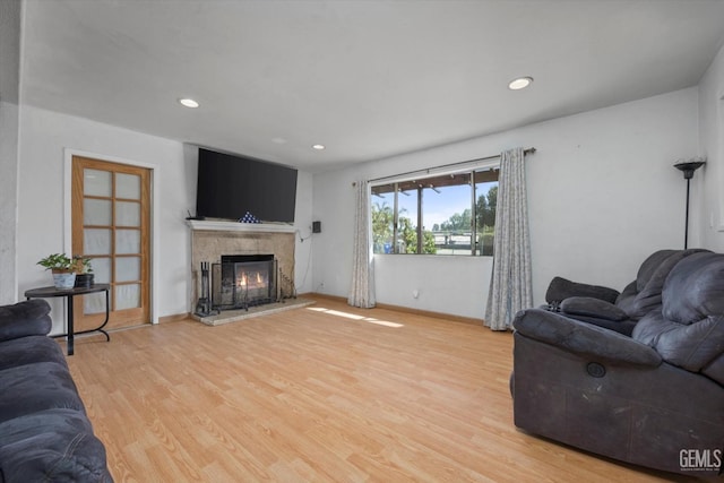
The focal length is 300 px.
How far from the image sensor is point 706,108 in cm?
251

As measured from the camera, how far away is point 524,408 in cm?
168

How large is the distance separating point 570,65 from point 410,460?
9.80 ft

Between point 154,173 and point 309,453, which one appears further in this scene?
point 154,173

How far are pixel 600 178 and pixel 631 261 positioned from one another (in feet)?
2.97

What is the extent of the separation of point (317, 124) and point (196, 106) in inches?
49.9

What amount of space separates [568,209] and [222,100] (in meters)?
3.84

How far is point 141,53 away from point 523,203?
392 cm

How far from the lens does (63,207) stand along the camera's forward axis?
3348 mm

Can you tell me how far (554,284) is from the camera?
9.59 feet

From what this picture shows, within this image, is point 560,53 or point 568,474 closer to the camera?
point 568,474

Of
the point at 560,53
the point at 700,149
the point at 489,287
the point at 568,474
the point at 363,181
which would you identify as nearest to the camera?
the point at 568,474

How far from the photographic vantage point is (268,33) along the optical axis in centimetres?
203

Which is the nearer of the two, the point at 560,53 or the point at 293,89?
the point at 560,53

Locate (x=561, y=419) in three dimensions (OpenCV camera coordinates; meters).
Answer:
(1.03, 0.92, 1.57)

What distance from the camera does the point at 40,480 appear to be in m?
0.66

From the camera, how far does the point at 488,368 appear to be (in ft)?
8.67

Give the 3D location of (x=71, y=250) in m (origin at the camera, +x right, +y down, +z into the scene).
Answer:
(-3.28, 0.10, 3.42)

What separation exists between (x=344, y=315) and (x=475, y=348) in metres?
2.10

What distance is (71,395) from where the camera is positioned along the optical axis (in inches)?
50.1

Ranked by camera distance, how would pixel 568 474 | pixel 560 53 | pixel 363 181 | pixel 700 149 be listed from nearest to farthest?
pixel 568 474, pixel 560 53, pixel 700 149, pixel 363 181

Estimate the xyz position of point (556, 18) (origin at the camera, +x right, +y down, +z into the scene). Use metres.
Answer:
(1.22, -1.40, 1.90)

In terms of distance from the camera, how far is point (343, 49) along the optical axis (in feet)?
7.17
